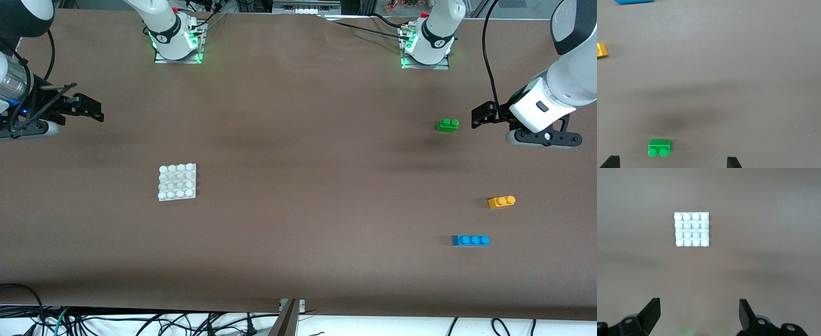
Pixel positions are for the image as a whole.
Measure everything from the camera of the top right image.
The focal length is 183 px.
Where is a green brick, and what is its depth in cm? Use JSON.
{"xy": [659, 147], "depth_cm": 53.3}
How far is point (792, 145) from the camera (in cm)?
58.5
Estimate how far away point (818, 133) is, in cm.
57.5
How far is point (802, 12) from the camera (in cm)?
48.2
